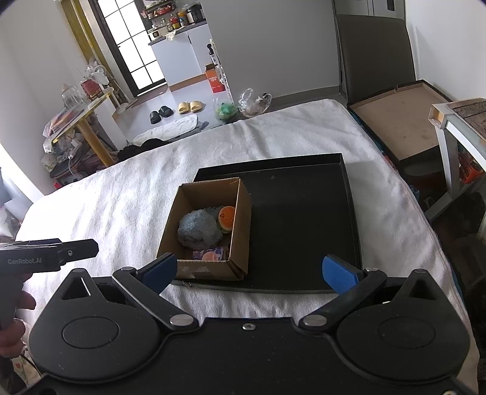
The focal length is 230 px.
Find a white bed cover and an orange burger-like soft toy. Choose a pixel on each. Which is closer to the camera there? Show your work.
White bed cover: pixel (121, 194), depth ≈ 70.3 cm
Orange burger-like soft toy: pixel (227, 216), depth ≈ 46.4 cm
Depths: 46.4 < 70.3
Closer: orange burger-like soft toy
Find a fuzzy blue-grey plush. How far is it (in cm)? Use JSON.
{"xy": [197, 229], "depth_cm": 42.0}
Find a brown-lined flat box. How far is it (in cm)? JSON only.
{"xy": [398, 128], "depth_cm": 56.7}
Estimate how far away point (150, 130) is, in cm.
187.4
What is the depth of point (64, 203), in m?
0.791
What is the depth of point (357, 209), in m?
0.440
